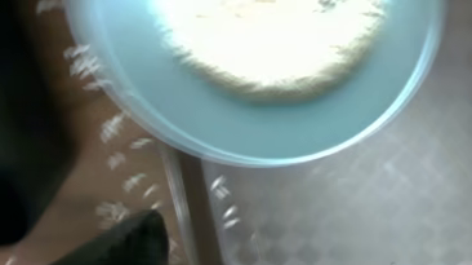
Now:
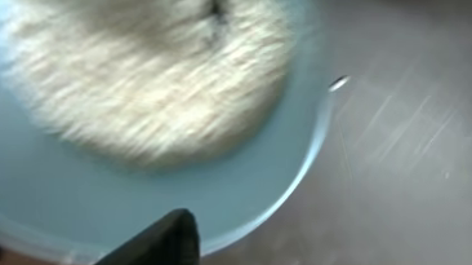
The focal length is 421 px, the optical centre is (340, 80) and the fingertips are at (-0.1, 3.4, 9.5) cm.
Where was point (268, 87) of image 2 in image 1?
[359, 49]
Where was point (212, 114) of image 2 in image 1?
[311, 62]
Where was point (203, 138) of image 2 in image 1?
[298, 80]
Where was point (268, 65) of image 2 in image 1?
[365, 32]
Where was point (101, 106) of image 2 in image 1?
[224, 40]
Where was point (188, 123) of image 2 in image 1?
[291, 66]
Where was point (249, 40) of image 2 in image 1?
[355, 10]
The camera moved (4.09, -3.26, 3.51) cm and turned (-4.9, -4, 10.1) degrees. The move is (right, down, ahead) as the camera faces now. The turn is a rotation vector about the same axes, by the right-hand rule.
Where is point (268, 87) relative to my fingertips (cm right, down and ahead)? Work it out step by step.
Match in image 1: (359, 49)
Lens distortion: small
With the camera's turn undone = (359, 49) rotated by (4.9, 4, -10.1) degrees = (380, 7)
Disparity in x = 380 − 268 = 112 px
Pixels from centre = 380 − 340 = 40 px
Depth = (focal length × move right − pixels from centre × move ahead) / disparity = (421 × 4.09 − 40 × 3.51) / 112 = (1721.89 − 140.4) / 112 = 1581.49 / 112 = 14.1 cm
Right of the camera = (x − centre x) × depth / focal length = (268 − 340) × 14.1 / 421 = -2.4 cm
Down from the camera = (y − centre y) × depth / focal length = (87 − 80) × 14.1 / 421 = 0.2 cm
Offset = (right, down, depth) − fingertips = (-2.4, 0.2, 14.1) − (-0.1, 3.4, 9.5) = (-2.3, -3.2, 4.6) cm
Would the fingertips close on that exact spot? no
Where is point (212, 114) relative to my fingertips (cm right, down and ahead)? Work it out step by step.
Match in image 1: (311, 62)
Lens distortion: small
With the camera's turn undone = (311, 62) rotated by (4.9, 4, -10.1) degrees = (334, 29)
Disparity in x = 334 − 212 = 122 px
Pixels from centre = 334 − 340 = -6 px
Depth = (focal length × move right − pixels from centre × move ahead) / disparity = (421 × 4.09 − (-6) × 3.51) / 122 = (1721.89 − (-21.06)) / 122 = 1742.95 / 122 = 14.3 cm
Right of the camera = (x − centre x) × depth / focal length = (212 − 340) × 14.3 / 421 = -4.3 cm
Down from the camera = (y − centre y) × depth / focal length = (114 − 80) × 14.3 / 421 = 1.2 cm
Offset = (right, down, depth) − fingertips = (-4.3, 1.2, 14.3) − (-0.1, 3.4, 9.5) = (-4.2, -2.2, 4.8) cm
Would the fingertips close on that exact spot? no
